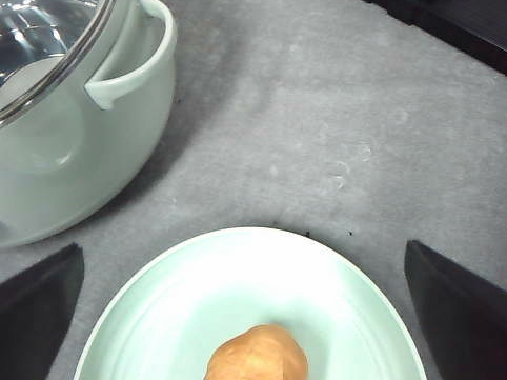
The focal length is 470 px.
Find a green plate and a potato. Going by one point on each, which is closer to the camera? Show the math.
Green plate: pixel (225, 282), depth ≈ 31.3 cm
Potato: pixel (262, 363), depth ≈ 24.0 cm
Compare the depths: 24.0 < 31.3
Answer: potato
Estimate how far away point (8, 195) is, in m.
0.276
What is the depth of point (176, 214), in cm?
34.9
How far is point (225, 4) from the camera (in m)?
0.450
